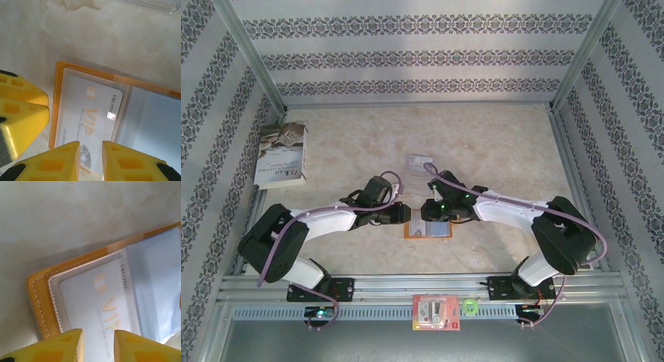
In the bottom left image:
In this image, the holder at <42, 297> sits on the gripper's left.
